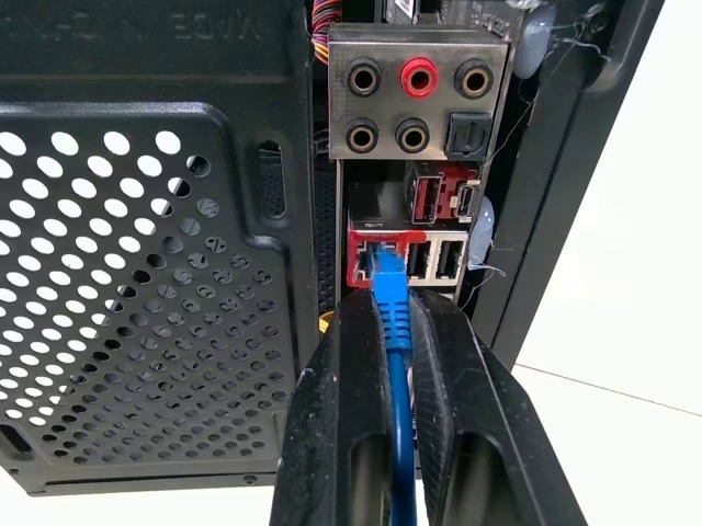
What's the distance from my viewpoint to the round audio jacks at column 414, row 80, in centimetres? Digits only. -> 9.0
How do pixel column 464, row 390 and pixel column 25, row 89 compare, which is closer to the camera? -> pixel column 464, row 390
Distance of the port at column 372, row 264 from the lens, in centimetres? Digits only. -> 10.4
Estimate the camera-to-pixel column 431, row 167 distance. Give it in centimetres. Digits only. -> 10.2
